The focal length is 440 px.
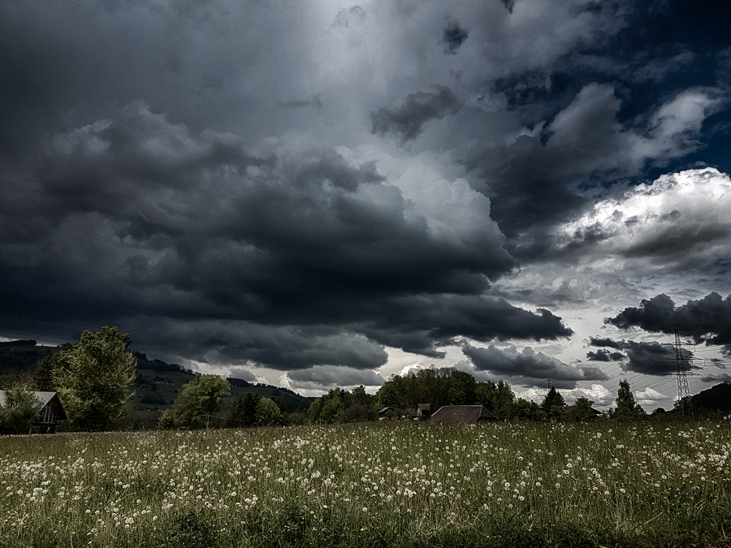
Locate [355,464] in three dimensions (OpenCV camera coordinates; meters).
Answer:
(-0.21, 4.03, 9.25)

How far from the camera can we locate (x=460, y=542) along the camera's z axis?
532 cm

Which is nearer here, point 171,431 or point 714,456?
point 714,456

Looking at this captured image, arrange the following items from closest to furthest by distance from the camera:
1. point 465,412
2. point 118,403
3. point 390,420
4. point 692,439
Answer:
point 692,439
point 390,420
point 118,403
point 465,412

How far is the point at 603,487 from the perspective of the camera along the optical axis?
7355 mm

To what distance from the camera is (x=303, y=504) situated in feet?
21.3

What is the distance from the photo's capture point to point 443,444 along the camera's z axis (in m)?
11.5

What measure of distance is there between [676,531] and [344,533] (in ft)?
14.4

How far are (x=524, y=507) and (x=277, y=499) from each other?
383 cm

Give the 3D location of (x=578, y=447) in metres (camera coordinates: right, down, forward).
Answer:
(4.84, 3.95, 9.95)

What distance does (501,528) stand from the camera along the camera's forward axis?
5.60 metres

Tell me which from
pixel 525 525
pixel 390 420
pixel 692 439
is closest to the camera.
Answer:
pixel 525 525

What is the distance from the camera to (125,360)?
48688 mm

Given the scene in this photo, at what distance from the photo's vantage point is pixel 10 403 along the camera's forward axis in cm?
4741

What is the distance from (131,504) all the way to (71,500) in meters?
1.08

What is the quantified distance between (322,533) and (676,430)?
454 inches

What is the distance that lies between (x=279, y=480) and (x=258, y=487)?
1.72 feet

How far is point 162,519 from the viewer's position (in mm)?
6145

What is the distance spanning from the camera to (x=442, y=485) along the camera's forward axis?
24.8ft

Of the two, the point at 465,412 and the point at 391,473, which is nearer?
the point at 391,473

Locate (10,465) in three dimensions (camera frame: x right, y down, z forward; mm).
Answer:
(-9241, 4996, 11414)

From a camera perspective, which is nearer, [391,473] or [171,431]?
[391,473]

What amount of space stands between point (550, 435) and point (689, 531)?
21.6ft
